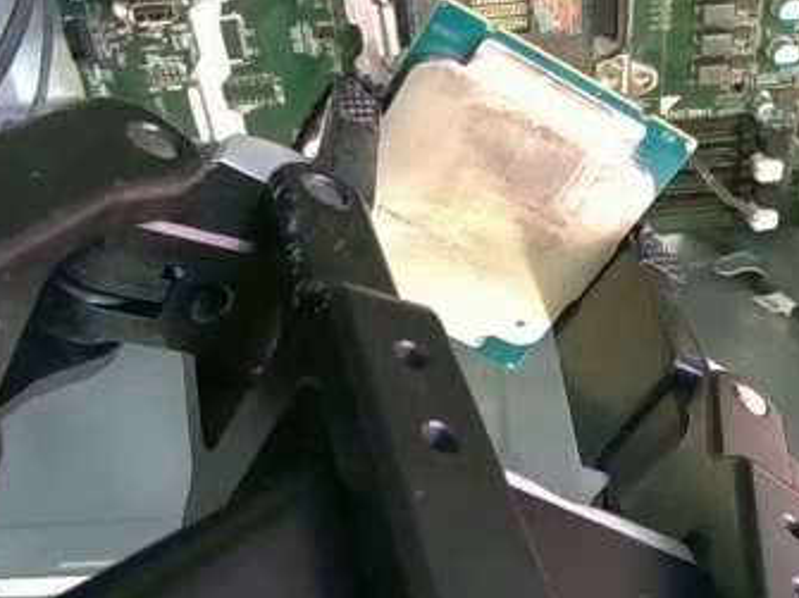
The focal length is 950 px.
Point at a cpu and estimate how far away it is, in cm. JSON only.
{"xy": [513, 201], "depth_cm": 14.4}
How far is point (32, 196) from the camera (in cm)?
8.6
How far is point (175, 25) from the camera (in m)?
0.310
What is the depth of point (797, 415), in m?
0.278
